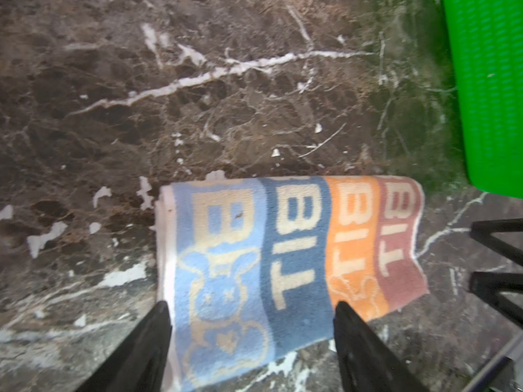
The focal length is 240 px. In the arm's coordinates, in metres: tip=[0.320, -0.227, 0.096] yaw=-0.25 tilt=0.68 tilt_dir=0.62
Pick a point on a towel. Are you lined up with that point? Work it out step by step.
Towel: at (271, 247)
Where the gripper would land if lowered vertically: (199, 267)
Gap right in the picture ≈ 0.052 m
Gap up in the picture ≈ 0.006 m
Picture right, in the arm's axes = (cos(yaw), sin(yaw)) = (cos(-0.25), sin(-0.25)) = (0.969, -0.247)
Picture up, in the arm's axes = (-sin(yaw), cos(yaw)) = (0.247, 0.969)
Move = gap right × picture right + gap up × picture up = 0.052 × (0.969, -0.247) + 0.006 × (0.247, 0.969) = (0.052, -0.007) m
Goal = tip + move = (0.320, -0.227) + (0.052, -0.007) = (0.372, -0.234) m
Distance to move = √(0.052² + (-0.007)²) = 0.052 m
Lined up (within 0.02 m)? 0.052 ≥ 0.02, so no
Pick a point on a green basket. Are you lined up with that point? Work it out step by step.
Green basket: at (520, 12)
Where the gripper would land if lowered vertically: (199, 267)
Gap right in the picture ≈ 0.319 m
Gap up in the picture ≈ 0.216 m
Picture right, in the arm's axes = (cos(yaw), sin(yaw)) = (cos(-0.25), sin(-0.25)) = (0.969, -0.247)
Picture up, in the arm's axes = (-sin(yaw), cos(yaw)) = (0.247, 0.969)
Move = gap right × picture right + gap up × picture up = 0.319 × (0.969, -0.247) + 0.216 × (0.247, 0.969) = (0.362, 0.131) m
Goal = tip + move = (0.320, -0.227) + (0.362, 0.131) = (0.682, -0.096) m
Distance to move = √(0.362² + 0.131²) = 0.385 m
Lined up (within 0.02 m)? 0.385 ≥ 0.02, so no
